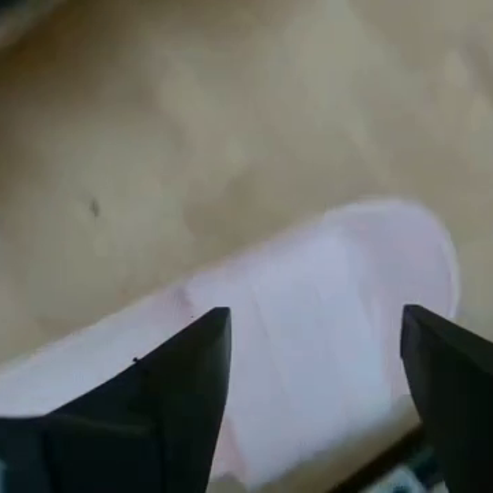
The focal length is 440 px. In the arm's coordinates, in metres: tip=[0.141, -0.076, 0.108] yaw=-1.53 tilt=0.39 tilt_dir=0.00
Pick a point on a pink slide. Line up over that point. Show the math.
Pink slide: at (317, 289)
Spot straight below the gripper: (288, 290)
Error right in the image ≈ 0.013 m
Error up in the image ≈ 0.001 m
Image right, in the arm's axes = (cos(yaw), sin(yaw)) = (cos(-1.53), sin(-1.53)) = (0.041, -0.999)
Image up, in the arm's axes = (-sin(yaw), cos(yaw)) = (0.999, 0.041)
Move = error right * image right + error up * image up = 0.013 * (0.041, -0.999) + 0.001 * (0.999, 0.041) = (0.002, -0.013) m
Target = tip + move = (0.141, -0.076) + (0.002, -0.013) = (0.143, -0.089) m
Distance to move = sqrt(0.002^2 + (-0.013)^2) = 0.013 m
Already lined up (within 0.02 m)? 0.013 < 0.02, so yes
